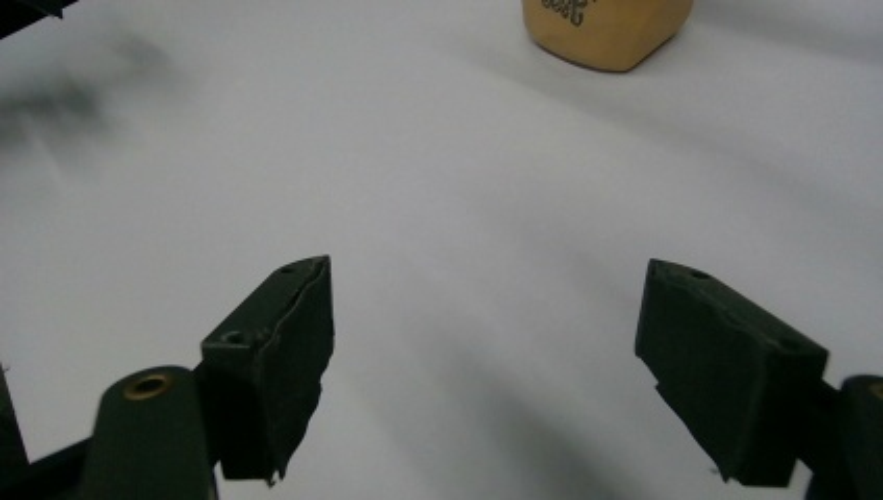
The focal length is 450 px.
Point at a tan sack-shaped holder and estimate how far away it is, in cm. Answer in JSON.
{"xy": [602, 34], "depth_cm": 21.1}
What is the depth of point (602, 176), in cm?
19.1
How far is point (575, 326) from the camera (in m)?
0.16
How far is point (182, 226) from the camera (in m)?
0.23
